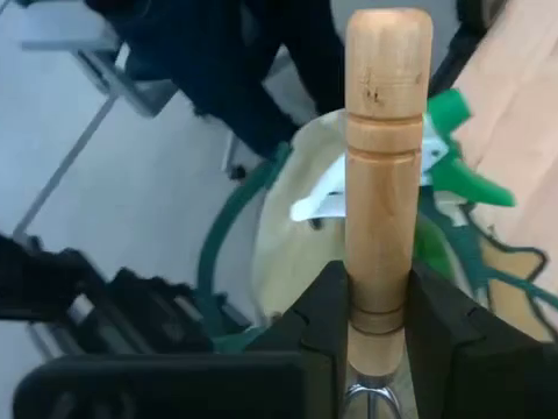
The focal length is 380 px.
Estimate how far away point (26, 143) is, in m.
2.039
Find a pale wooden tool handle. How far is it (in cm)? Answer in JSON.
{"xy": [388, 34], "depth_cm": 6.9}
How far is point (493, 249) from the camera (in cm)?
17.4
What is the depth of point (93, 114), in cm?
189.8
